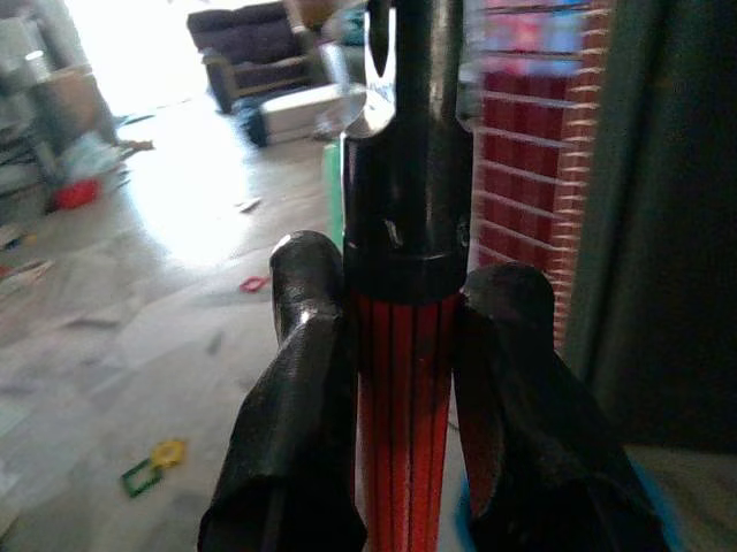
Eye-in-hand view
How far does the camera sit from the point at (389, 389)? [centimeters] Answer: 9.3 cm
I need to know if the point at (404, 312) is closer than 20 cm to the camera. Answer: yes
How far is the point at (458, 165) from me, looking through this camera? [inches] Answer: 3.0 in
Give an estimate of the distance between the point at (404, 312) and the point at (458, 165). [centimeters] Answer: 2.7 cm
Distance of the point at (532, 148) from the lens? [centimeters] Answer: 60.4 cm
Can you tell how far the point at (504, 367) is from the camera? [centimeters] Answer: 7.0 cm
